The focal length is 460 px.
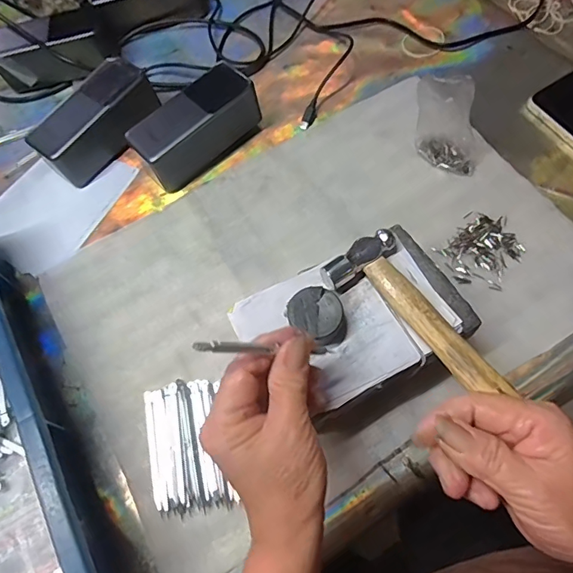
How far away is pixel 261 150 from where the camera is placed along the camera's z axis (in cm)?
47.1

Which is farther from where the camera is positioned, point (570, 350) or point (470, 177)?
point (470, 177)

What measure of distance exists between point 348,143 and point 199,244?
184 mm

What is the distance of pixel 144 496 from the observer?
1.133 feet

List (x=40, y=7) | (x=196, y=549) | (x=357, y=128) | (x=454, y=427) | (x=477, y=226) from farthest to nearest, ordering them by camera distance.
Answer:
(x=40, y=7) > (x=357, y=128) > (x=477, y=226) > (x=196, y=549) > (x=454, y=427)

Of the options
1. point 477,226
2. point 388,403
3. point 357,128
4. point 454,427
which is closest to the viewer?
point 454,427

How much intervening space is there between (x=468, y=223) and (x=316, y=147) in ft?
0.548

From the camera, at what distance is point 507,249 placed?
1.339ft

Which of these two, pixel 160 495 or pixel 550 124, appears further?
pixel 550 124

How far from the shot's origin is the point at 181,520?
33.6 cm

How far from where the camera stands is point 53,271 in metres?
0.425

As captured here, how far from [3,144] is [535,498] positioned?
573 mm

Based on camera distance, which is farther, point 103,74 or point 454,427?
point 103,74

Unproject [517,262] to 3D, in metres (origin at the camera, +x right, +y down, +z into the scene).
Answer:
(0.205, -0.021, 0.403)

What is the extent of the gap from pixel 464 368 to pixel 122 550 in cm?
27.7

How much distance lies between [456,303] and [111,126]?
1.185 ft

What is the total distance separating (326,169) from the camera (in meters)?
0.454

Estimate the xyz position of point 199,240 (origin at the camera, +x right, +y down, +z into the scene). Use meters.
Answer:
(-0.084, -0.044, 0.436)

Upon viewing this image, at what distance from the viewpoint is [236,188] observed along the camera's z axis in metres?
0.454

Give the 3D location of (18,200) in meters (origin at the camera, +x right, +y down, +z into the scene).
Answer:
(-0.271, -0.087, 0.461)

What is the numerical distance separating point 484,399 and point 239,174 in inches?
12.57

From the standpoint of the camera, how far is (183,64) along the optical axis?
522mm

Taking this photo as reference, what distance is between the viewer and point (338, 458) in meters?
0.348
